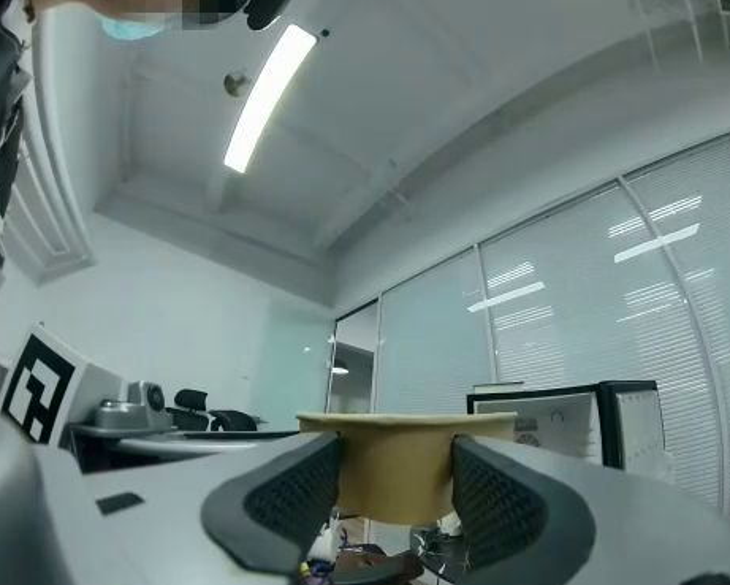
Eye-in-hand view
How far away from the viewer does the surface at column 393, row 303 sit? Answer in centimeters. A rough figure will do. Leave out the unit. 225
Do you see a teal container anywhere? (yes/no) no
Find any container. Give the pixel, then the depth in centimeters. column 396, row 470, 9cm
